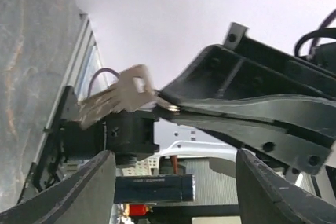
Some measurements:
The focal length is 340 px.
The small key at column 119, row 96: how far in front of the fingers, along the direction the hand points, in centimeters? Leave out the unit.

3.0

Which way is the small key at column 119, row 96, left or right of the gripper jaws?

left

